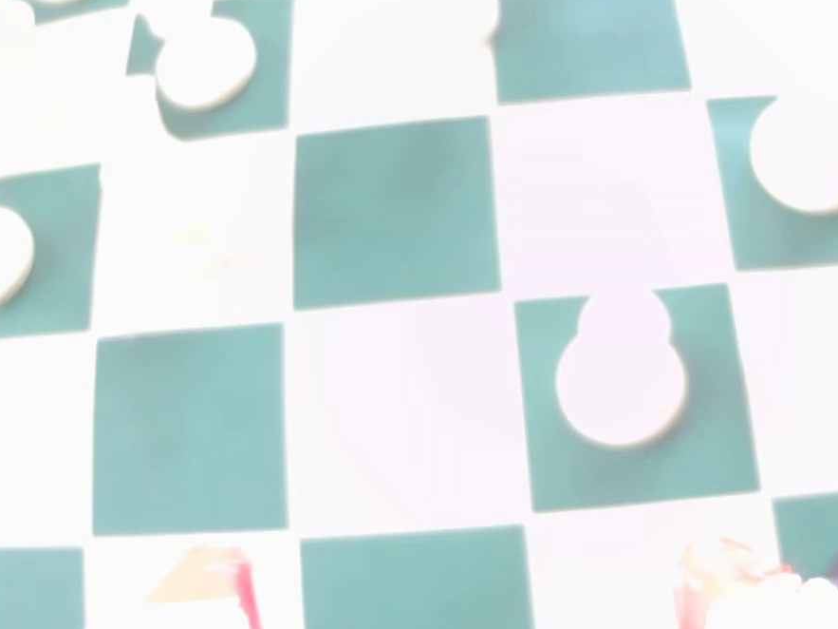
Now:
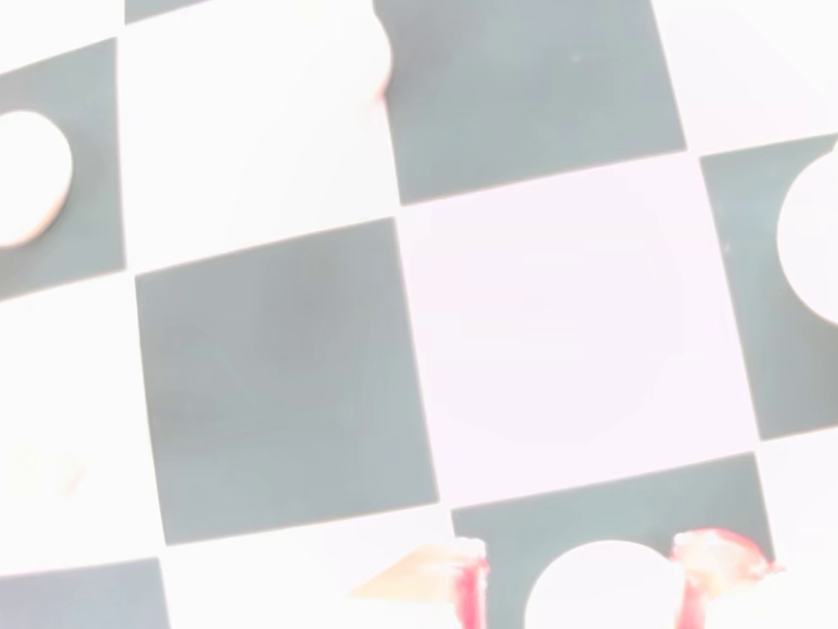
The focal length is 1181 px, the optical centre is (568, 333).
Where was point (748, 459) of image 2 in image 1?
[721, 284]
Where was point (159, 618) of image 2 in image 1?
[274, 361]
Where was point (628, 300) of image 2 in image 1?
[646, 178]
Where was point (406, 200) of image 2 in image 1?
[501, 101]
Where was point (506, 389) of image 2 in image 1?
[556, 224]
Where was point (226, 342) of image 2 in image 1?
[358, 180]
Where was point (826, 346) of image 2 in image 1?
[780, 219]
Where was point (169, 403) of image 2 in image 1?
[309, 216]
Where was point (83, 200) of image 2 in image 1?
[261, 82]
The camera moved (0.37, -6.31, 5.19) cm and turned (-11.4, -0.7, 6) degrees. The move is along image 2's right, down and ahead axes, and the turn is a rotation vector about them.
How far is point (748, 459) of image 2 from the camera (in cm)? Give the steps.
Same point in image 1: (721, 284)
Lens distortion: small
Corrected for the turn = (721, 284) rotated by (11.4, 0.7, -6) degrees = (722, 26)
Shift in y = 26 - 459 = -433 px
Pixels from centre = 26 - 333 = -307 px
Depth = (focal length * move down - pixels from centre * move ahead) / shift = (1181 * (-6.31) - (-307) * 5.19) / (-433) = (-7452.11 - (-1593.33)) / (-433) = -5858.78 / (-433) = 13.5 cm
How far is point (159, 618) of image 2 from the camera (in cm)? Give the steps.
Same point in image 1: (274, 361)
Lens distortion: too large to triangulate
Depth by eye: about 13.4 cm
